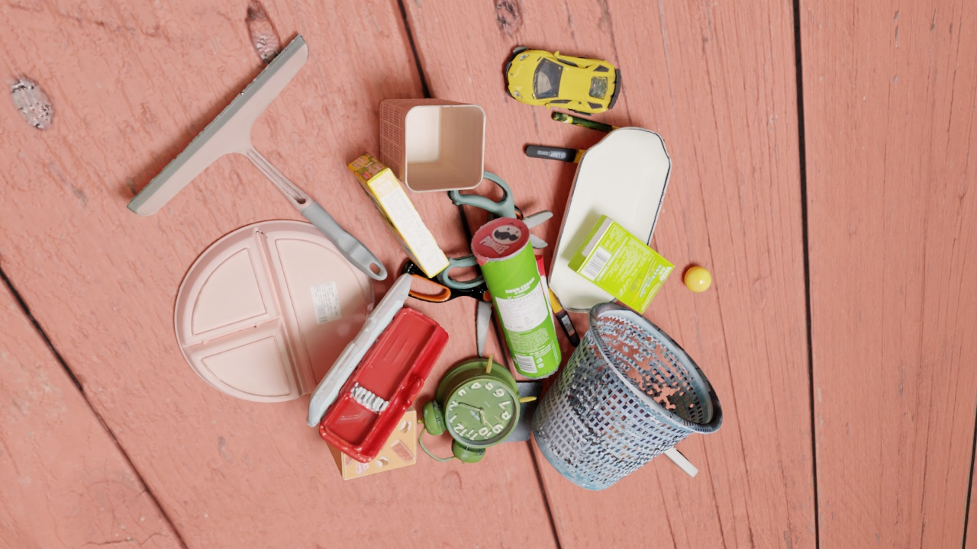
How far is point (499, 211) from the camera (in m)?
0.857
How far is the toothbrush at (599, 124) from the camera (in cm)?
93.5
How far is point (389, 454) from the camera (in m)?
0.840
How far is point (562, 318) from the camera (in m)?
0.999
